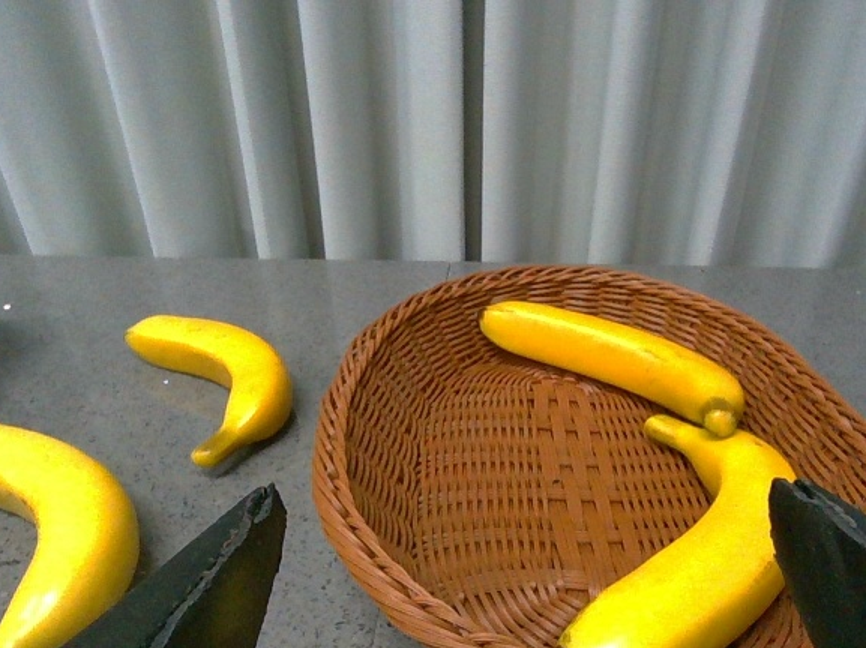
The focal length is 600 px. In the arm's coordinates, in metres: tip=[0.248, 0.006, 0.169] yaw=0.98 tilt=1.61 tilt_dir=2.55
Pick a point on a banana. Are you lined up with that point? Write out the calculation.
Banana: at (36, 479)
Going straight down, the gripper lands: below the image
Gap right in the image ~ -0.218 m
Gap up in the image ~ 0.152 m
Image right, in the arm's axes = (cos(yaw), sin(yaw)) = (cos(0.98), sin(0.98)) = (0.557, 0.830)
Image up, in the arm's axes = (-sin(yaw), cos(yaw)) = (-0.830, 0.557)
Move = gap right * image right + gap up * image up = -0.218 * (0.557, 0.830) + 0.152 * (-0.830, 0.557) = (-0.248, -0.096) m
Target = tip + move = (0.248, 0.006) + (-0.248, -0.096) = (0.000, -0.090) m
Distance to move = sqrt((-0.248)**2 + (-0.096)**2) = 0.266 m
Lined up (within 0.02 m)? 0.266 >= 0.02, so no
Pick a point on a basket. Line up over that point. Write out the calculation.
Basket: at (491, 483)
Going straight down, the gripper lands: below the image
Gap right in the image ~ 0.006 m
Gap up in the image ~ 0.181 m
Image right, in the arm's axes = (cos(yaw), sin(yaw)) = (cos(0.98), sin(0.98)) = (0.557, 0.830)
Image up, in the arm's axes = (-sin(yaw), cos(yaw)) = (-0.830, 0.557)
Move = gap right * image right + gap up * image up = 0.006 * (0.557, 0.830) + 0.181 * (-0.830, 0.557) = (-0.147, 0.106) m
Target = tip + move = (0.248, 0.006) + (-0.147, 0.106) = (0.101, 0.112) m
Distance to move = sqrt((-0.147)**2 + 0.106**2) = 0.181 m
Lined up before moving (within 0.02 m)? 0.181 >= 0.02, so no
